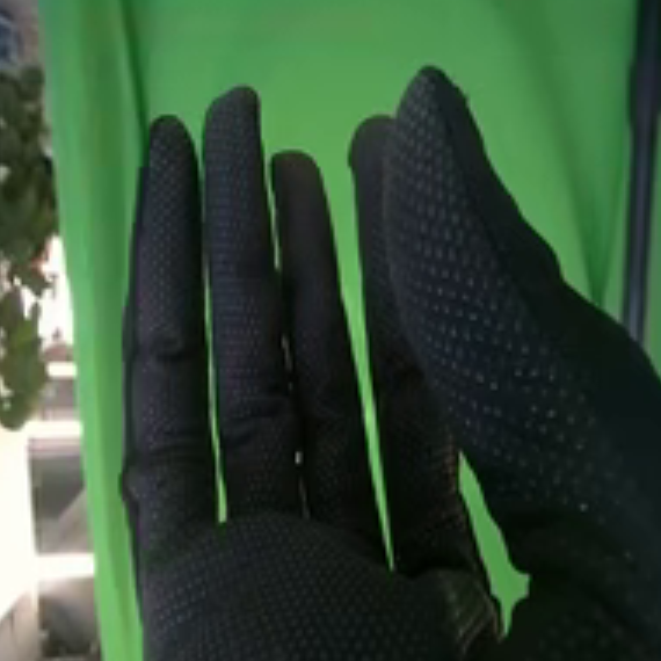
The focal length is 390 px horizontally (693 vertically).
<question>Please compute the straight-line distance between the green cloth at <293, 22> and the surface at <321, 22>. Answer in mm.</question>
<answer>81</answer>
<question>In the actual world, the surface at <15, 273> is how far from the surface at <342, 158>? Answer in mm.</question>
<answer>2450</answer>
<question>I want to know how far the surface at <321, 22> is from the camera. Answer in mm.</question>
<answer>1143</answer>
